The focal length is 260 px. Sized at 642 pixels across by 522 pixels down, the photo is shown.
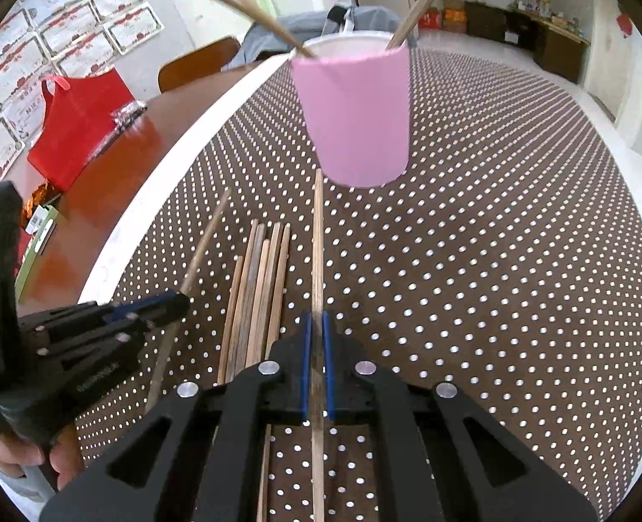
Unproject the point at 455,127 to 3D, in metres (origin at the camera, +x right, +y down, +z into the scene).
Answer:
(0.149, -0.145, 0.236)

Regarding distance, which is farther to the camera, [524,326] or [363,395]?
[524,326]

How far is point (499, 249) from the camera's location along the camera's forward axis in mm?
170

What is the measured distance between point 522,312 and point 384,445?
15.6cm

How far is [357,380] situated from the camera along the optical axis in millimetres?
82

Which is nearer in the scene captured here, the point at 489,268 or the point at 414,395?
the point at 414,395

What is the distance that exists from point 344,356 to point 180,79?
1121 millimetres

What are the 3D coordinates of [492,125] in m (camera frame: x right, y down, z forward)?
(0.201, -0.155, 0.228)

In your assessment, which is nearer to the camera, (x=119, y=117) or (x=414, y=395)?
(x=414, y=395)

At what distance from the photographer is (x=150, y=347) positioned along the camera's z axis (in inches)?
7.55

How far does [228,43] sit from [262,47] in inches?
8.62

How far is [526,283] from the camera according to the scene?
152 mm

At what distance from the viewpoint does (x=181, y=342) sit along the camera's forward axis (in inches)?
7.37

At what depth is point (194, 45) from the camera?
98.6cm

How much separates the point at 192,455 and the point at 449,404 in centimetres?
7.8

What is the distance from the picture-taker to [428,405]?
0.235 ft

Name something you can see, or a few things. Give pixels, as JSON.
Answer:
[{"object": "pink cup", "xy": [357, 118]}]

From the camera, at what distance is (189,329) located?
19.2cm
